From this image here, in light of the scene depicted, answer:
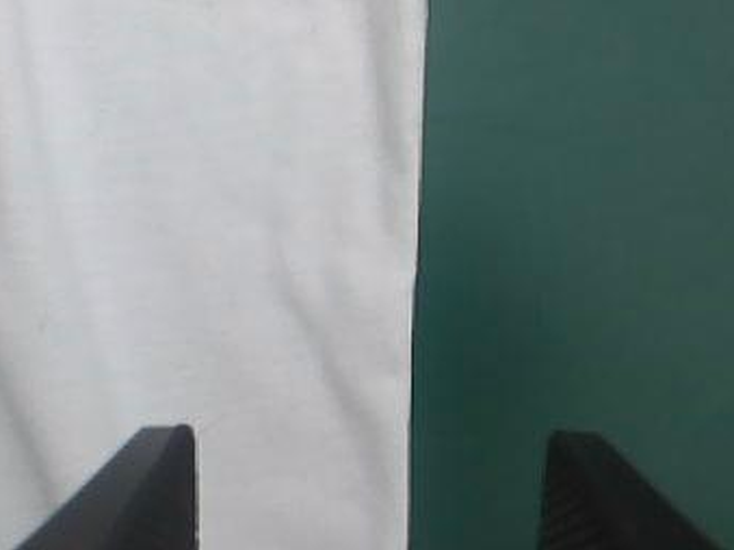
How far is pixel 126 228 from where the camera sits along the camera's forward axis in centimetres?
28.4

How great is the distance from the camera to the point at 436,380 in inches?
11.25

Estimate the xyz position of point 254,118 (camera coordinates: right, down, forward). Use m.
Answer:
(-0.030, -0.042, 0.282)

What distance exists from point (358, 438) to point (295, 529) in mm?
29

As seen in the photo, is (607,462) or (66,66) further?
(66,66)

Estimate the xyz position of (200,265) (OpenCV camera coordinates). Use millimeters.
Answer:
(-44, -3, 284)

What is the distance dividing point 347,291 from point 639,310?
77mm

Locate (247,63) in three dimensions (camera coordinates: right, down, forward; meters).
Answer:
(-0.032, -0.056, 0.281)

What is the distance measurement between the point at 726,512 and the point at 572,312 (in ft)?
0.21

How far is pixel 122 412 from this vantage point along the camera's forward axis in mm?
284

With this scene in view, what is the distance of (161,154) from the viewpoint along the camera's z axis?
0.930 feet

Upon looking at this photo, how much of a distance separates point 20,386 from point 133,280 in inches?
1.66

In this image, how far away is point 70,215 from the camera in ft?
0.94

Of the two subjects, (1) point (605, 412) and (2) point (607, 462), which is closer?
(2) point (607, 462)

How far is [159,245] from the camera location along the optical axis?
0.929ft

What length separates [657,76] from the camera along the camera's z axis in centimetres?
28.0

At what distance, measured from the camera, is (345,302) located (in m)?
0.29

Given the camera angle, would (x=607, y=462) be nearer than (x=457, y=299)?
Yes

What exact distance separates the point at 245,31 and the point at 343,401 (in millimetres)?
102

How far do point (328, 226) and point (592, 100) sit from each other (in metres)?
0.08

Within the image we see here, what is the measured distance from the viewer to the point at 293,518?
283 mm
